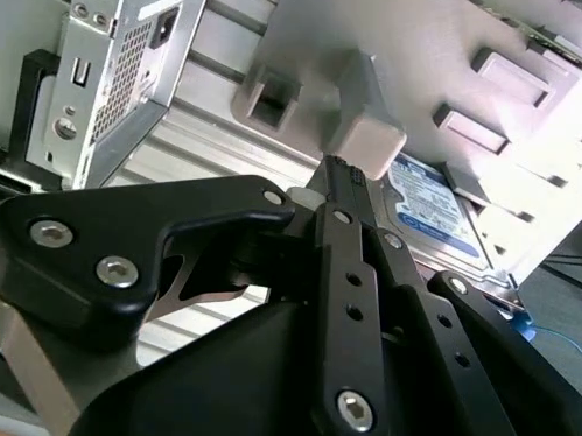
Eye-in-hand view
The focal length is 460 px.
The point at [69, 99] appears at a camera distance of 18.5cm.
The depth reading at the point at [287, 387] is 7.1cm.
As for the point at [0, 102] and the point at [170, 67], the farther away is the point at [170, 67].
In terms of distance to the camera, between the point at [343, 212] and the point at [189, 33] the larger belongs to the point at [189, 33].
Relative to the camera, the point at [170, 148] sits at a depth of 38.4cm.
